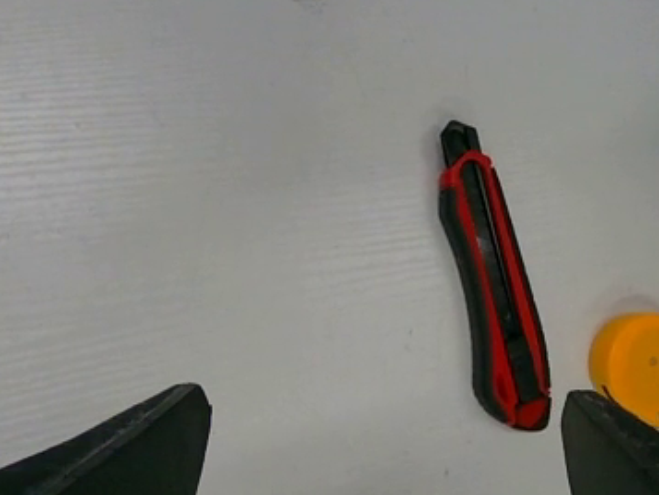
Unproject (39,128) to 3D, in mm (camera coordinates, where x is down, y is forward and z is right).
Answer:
(-49, 320, -119)

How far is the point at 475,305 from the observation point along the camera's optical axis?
1.147 ft

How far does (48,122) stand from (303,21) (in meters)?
0.121

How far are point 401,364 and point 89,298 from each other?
145mm

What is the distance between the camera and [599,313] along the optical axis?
0.380 m

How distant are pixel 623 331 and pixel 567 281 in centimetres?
3.9

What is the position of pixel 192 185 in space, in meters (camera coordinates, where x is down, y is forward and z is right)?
(-0.027, 0.333, -0.060)

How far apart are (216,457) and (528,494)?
164 millimetres

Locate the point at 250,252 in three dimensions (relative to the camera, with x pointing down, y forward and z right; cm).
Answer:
(0.3, 33.7, -3.5)

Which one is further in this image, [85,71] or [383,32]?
[383,32]

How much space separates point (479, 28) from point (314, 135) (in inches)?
4.12

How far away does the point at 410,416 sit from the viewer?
35.0 cm

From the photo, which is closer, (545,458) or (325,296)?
(325,296)

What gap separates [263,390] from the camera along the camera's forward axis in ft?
1.095

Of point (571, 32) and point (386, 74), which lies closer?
point (386, 74)

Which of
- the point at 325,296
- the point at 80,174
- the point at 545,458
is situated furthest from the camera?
the point at 545,458

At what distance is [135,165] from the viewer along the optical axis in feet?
1.075

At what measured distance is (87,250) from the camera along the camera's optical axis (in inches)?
12.61

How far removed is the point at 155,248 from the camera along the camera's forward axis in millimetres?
327

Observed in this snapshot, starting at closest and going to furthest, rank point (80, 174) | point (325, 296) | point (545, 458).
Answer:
point (80, 174) < point (325, 296) < point (545, 458)

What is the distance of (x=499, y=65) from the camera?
1.227 feet

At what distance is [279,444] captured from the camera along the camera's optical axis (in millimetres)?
334

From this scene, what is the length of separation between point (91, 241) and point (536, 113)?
0.745 feet
